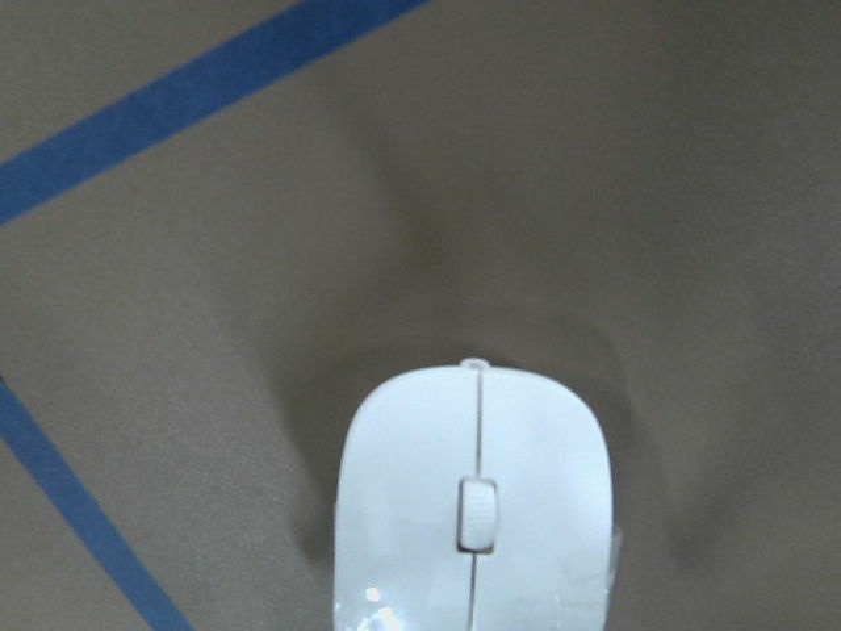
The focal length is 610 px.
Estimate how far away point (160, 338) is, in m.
0.14
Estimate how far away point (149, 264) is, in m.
0.13
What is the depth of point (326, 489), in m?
0.15
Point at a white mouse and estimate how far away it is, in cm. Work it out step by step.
Position in the image: (475, 505)
Endpoints: (338, 494), (611, 494)
Apparent size = 611 - 338 = 273 px
Actual size: about 5.9 cm
Depth = focal length * actual size / apparent size = 610 * 5.9 / 273 = 13.2 cm
